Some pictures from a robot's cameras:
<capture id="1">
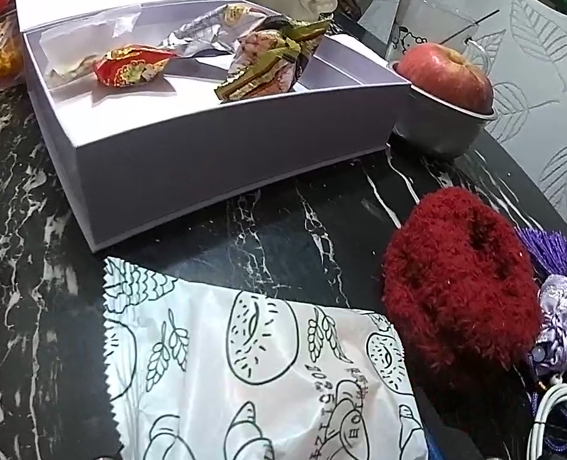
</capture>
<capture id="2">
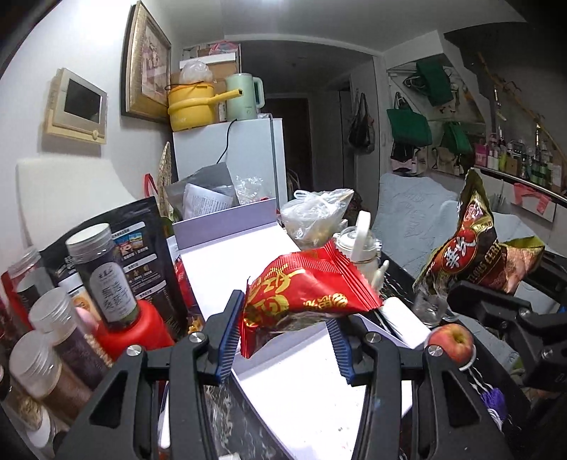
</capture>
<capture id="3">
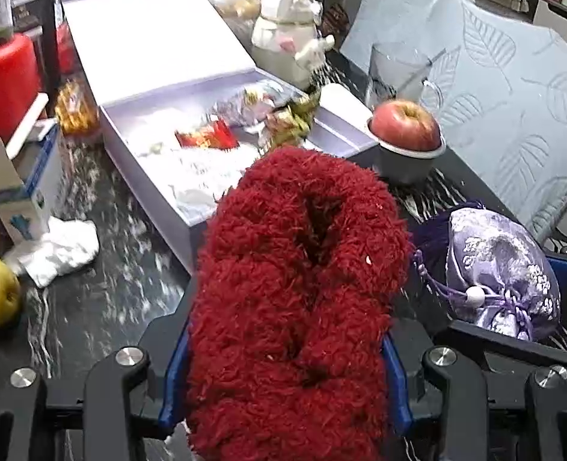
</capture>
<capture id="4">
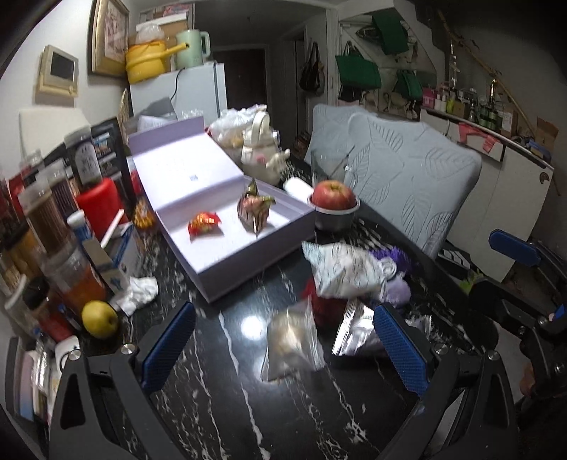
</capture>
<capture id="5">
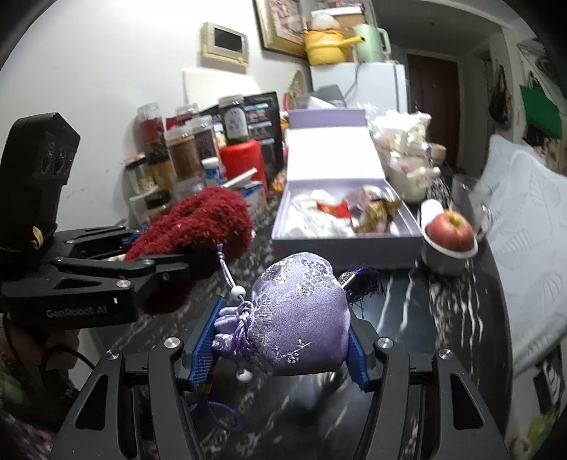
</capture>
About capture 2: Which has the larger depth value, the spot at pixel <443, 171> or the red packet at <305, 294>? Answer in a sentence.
The farther one is the spot at pixel <443, 171>.
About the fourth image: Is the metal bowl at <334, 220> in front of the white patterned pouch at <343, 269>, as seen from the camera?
No.
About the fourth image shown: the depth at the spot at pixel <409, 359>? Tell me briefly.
6.7 cm, roughly.
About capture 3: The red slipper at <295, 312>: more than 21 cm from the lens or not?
No.
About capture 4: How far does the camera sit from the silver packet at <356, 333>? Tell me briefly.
About 20.1 cm from the camera.
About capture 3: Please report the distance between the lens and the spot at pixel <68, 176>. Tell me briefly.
Maybe 34.0 cm.
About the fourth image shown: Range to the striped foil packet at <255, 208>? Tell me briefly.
38.6 cm from the camera.
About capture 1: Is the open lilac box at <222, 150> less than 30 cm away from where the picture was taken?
Yes.
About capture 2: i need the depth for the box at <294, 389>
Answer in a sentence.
It's roughly 26.7 cm from the lens.
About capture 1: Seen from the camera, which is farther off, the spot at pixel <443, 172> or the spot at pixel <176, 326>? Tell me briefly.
the spot at pixel <443, 172>
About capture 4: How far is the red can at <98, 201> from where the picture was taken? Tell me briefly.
Depth: 27.5 cm.
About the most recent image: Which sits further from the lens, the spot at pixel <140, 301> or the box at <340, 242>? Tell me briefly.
Farther: the box at <340, 242>
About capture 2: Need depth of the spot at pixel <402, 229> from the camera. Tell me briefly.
Maybe 80.3 cm.
